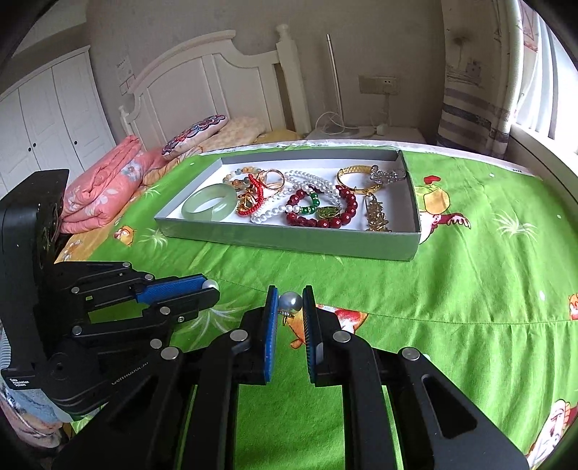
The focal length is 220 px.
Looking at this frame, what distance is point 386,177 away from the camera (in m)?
0.232

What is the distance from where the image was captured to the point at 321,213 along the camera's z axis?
0.735ft

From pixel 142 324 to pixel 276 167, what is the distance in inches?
11.22

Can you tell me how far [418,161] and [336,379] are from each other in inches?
13.40

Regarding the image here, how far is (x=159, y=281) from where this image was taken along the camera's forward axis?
14.5cm

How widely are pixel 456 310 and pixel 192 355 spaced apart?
166mm

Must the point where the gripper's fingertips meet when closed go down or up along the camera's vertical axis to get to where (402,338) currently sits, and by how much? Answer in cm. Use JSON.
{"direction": "down", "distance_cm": 2.9}

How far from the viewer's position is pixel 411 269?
16.2 cm

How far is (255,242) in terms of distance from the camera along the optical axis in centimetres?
20.6

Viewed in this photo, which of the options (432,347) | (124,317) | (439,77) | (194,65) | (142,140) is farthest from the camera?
(142,140)

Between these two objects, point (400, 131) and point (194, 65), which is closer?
point (400, 131)

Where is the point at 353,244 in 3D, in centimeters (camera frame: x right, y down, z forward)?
(4.9, 0.4, 17.1)

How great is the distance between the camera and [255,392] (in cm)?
11.7

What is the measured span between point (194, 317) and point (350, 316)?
109mm

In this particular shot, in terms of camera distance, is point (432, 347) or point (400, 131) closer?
point (432, 347)

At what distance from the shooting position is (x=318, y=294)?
164 millimetres

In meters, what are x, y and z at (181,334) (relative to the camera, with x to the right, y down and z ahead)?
(-0.089, 0.078, 0.156)

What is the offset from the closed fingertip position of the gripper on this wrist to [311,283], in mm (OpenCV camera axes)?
(15, -1, 43)

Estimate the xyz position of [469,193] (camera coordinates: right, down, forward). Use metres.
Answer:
(0.227, -0.057, 0.211)

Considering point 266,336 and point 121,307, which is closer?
point 266,336

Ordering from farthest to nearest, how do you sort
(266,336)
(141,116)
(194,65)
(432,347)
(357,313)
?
(141,116), (194,65), (357,313), (432,347), (266,336)

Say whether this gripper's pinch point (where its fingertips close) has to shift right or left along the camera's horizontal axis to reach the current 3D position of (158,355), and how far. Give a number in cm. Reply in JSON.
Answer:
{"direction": "left", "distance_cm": 4.8}

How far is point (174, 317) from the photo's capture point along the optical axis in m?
0.124

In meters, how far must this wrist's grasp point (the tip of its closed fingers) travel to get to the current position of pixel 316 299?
0.038

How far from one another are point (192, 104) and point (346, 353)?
4.793 ft

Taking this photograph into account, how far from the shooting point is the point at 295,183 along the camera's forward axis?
265 mm

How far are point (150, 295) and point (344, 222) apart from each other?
0.179 metres
